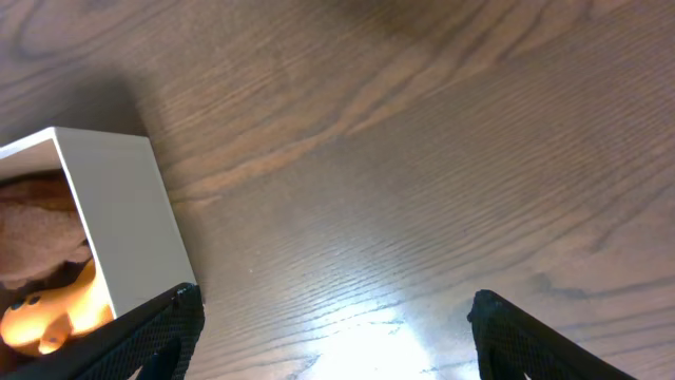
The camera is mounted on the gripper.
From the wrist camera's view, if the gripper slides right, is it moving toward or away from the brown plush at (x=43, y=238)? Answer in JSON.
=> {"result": "away from"}
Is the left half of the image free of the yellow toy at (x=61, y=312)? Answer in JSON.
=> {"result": "no"}
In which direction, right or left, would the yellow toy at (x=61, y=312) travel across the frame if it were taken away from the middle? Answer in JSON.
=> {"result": "left"}
